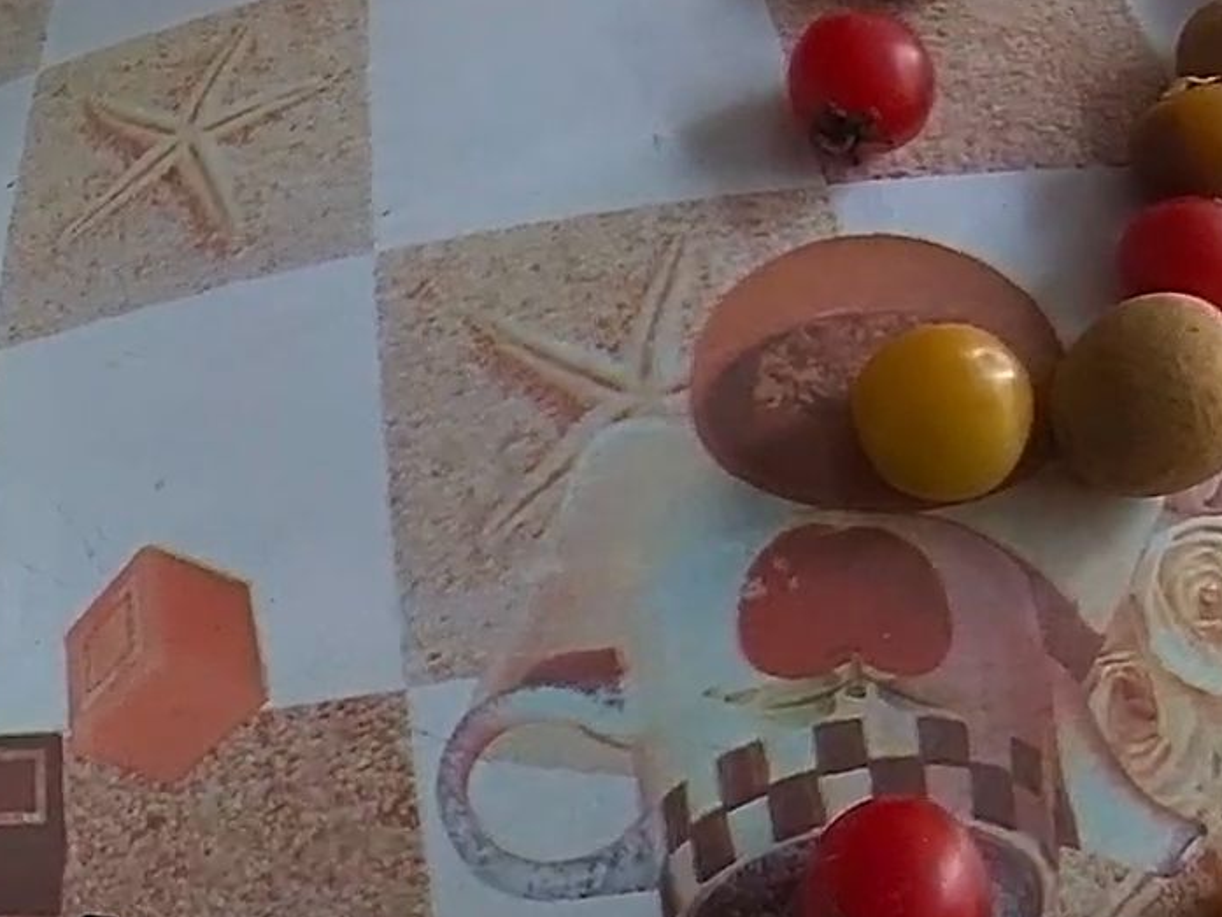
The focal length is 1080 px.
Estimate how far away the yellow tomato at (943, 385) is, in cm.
12.8
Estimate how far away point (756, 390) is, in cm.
13.9
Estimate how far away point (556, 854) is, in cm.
12.7
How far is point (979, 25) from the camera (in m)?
0.15
